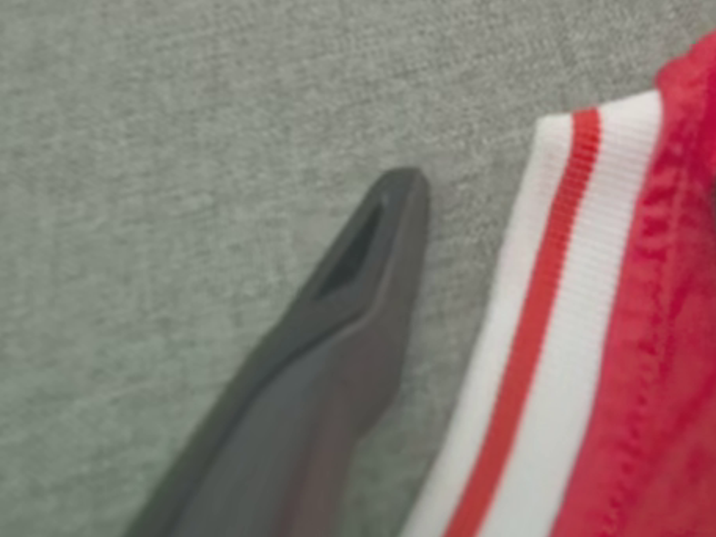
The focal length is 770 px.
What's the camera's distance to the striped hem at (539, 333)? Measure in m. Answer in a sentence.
From the viewpoint of this photo, the striped hem at (539, 333) is 0.092 metres away.

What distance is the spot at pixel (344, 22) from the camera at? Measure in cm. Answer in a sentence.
In camera coordinates, the spot at pixel (344, 22) has a depth of 12.0 centimetres.

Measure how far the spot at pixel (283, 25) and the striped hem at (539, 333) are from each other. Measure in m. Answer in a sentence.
The Euclidean distance from the spot at pixel (283, 25) to the striped hem at (539, 333) measures 0.064 metres.

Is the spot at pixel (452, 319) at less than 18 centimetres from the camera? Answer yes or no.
Yes.

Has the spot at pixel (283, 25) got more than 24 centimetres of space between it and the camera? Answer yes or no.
No.

